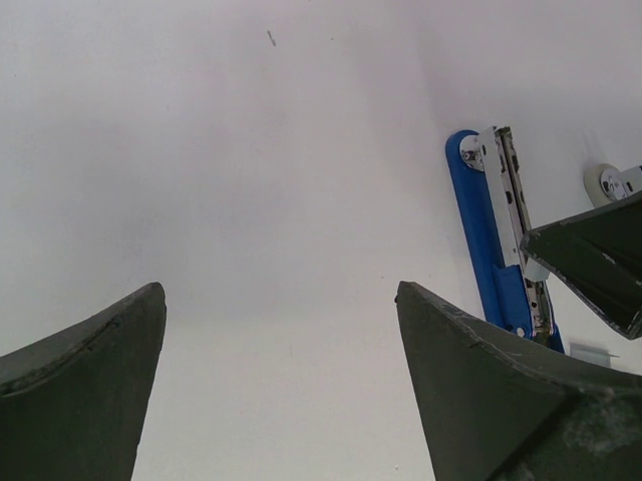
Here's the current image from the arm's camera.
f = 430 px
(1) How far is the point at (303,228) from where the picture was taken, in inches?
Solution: About 10.4 in.
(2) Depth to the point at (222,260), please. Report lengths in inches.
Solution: About 9.5 in.
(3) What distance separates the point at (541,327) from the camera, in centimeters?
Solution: About 26.9 cm.
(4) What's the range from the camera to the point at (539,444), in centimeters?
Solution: About 7.0 cm.
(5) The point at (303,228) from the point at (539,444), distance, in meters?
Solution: About 0.204 m.
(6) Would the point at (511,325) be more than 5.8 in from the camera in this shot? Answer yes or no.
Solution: Yes.
